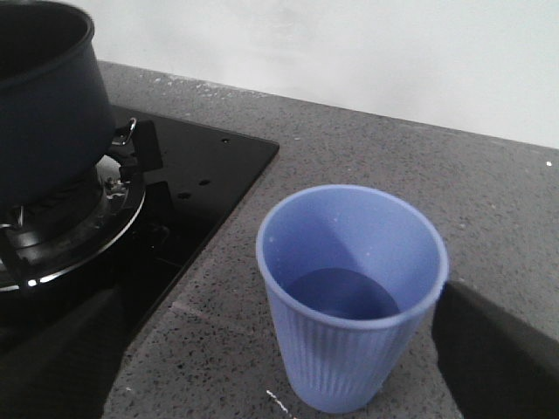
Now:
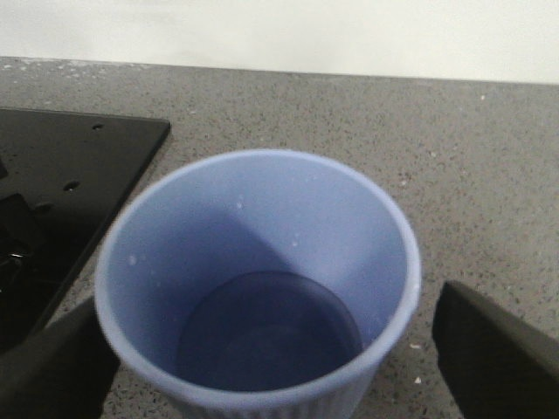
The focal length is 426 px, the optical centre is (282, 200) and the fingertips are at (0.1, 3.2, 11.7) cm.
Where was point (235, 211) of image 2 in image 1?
[332, 223]
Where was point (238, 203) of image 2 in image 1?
[335, 219]
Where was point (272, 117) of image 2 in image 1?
[360, 152]
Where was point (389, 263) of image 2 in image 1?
[429, 273]
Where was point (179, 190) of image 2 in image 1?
[301, 203]
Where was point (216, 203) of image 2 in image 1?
[321, 216]
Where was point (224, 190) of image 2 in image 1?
[328, 209]
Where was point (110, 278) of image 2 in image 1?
[264, 245]
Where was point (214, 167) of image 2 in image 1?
[324, 192]
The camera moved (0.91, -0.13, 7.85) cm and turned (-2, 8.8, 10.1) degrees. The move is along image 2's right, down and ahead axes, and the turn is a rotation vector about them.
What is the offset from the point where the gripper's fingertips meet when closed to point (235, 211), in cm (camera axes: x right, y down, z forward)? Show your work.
In image 1: (332, 223)
Lens distortion: small
With the camera's turn undone = (332, 223) rotated by (2, -8.8, -10.1) degrees = (269, 205)
Shift in x = 269 - 235 = 34 px
Pixels from centre = 269 - 282 = -13 px
Depth = (focal length × move right - pixels from centre × move ahead) / shift = (426 × 0.91 - (-13) × 7.85) / 34 = (387.66 - (-102.05)) / 34 = 489.71 / 34 = 14.4 cm
Right of the camera = (x - centre x) × depth / focal length = (235 - 282) × 14.4 / 426 = -1.6 cm
Down from the camera = (y - centre y) × depth / focal length = (211 - 200) × 14.4 / 426 = 0.4 cm
From the fingertips = (right, down, depth) - fingertips = (-1.6, 0.4, 14.4) - (0.1, 3.2, 11.7) = (-1.7, -2.8, 2.7) cm
Between the fingers? no
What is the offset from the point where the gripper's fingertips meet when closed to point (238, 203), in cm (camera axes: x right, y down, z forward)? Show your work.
In image 1: (335, 219)
Lens distortion: small
With the camera's turn undone = (335, 219) rotated by (2, -8.8, -10.1) degrees = (271, 200)
Shift in x = 271 - 238 = 33 px
Pixels from centre = 271 - 282 = -11 px
Depth = (focal length × move right - pixels from centre × move ahead) / shift = (426 × 0.91 - (-11) × 7.85) / 33 = (387.66 - (-86.35)) / 33 = 474.01 / 33 = 14.4 cm
Right of the camera = (x - centre x) × depth / focal length = (238 - 282) × 14.4 / 426 = -1.5 cm
Down from the camera = (y - centre y) × depth / focal length = (203 - 200) × 14.4 / 426 = 0.1 cm
From the fingertips = (right, down, depth) - fingertips = (-1.5, 0.1, 14.4) - (0.1, 3.2, 11.7) = (-1.6, -3.1, 2.7) cm
Between the fingers? no
